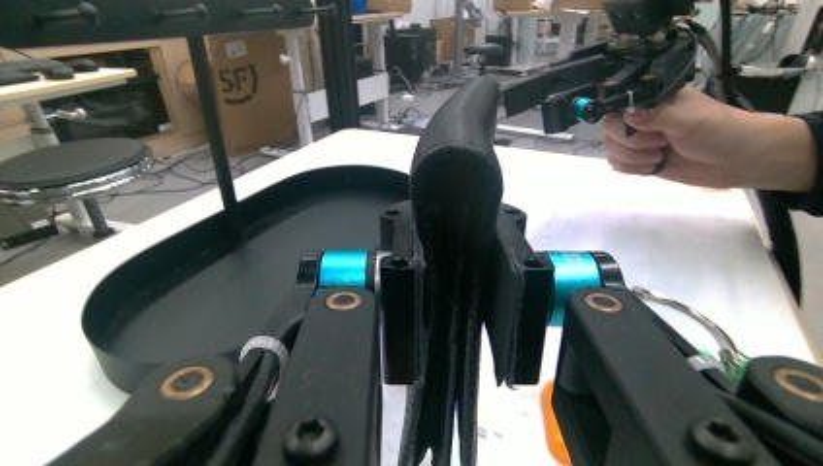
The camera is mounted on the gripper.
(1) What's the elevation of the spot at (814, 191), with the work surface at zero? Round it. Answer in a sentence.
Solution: Relative to the work surface, the height of the spot at (814, 191) is 5 cm.
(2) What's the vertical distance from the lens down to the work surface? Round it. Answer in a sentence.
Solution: The camera is 19 cm above the work surface.
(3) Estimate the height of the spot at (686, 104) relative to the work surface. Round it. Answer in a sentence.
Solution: Measured up from the work surface, the spot at (686, 104) is at 12 cm.
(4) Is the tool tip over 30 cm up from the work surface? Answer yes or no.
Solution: No
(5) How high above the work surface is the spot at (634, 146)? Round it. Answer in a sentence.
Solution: Relative to the work surface, the height of the spot at (634, 146) is 8 cm.
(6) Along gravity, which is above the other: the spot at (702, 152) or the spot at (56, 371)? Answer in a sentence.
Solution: Of the spot at (702, 152) and the spot at (56, 371), the spot at (702, 152) is higher.
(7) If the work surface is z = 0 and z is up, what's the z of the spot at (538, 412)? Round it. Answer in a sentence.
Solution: The spot at (538, 412) is 0 cm above the work surface.
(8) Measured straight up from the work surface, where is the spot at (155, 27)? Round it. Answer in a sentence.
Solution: Measured up from the work surface, the spot at (155, 27) is at 18 cm.
